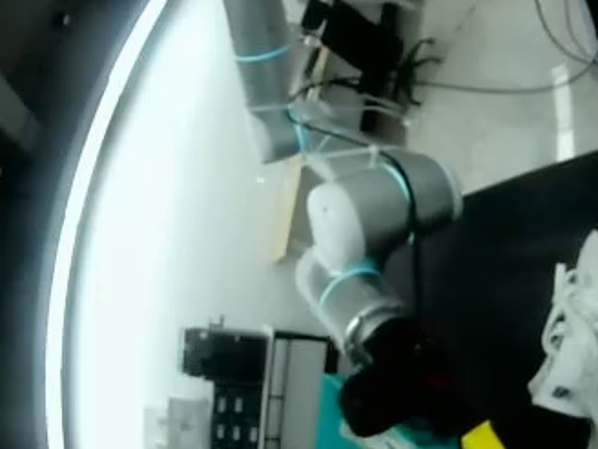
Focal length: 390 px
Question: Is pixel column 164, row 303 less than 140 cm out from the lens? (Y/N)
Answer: N

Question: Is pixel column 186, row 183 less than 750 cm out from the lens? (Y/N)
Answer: Y

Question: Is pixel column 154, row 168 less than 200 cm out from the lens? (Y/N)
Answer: N

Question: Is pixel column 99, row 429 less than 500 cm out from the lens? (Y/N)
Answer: Y

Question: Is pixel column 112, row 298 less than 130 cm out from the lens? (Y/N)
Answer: N

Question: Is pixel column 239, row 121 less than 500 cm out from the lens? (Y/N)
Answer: Y

